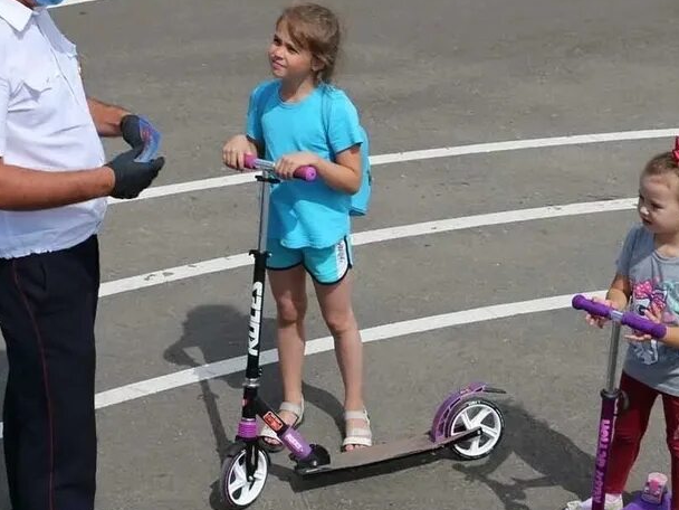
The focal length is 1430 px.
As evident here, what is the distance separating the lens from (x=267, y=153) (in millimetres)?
5176

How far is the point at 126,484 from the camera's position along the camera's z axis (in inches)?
216

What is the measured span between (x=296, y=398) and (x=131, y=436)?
2.28 ft

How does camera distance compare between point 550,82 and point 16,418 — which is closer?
point 16,418

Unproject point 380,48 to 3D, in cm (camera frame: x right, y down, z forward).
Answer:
(30, -153, 1054)

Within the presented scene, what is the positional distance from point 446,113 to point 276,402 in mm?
3654

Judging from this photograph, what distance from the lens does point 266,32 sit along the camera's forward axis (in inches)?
427

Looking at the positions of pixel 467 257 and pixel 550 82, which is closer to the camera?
pixel 467 257

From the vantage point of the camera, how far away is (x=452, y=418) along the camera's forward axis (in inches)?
215

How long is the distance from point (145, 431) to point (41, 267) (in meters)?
1.68

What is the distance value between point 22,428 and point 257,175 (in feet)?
3.67

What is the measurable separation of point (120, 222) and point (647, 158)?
3.10 m

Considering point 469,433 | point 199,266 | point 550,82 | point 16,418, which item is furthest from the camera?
point 550,82

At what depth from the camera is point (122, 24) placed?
11113 mm

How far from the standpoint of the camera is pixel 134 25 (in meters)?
11.1

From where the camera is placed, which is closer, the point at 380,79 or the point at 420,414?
the point at 420,414

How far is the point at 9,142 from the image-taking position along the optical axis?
419 cm

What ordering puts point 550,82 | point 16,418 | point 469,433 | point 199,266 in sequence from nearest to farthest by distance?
point 16,418 < point 469,433 < point 199,266 < point 550,82

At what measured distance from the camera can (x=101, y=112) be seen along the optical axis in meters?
4.74

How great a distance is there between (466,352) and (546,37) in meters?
4.91

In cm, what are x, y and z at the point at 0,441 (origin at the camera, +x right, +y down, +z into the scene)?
(-134, 74, 577)

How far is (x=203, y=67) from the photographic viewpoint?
10065mm

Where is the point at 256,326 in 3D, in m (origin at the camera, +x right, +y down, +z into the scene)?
(-0.30, 0.25, 5.14)
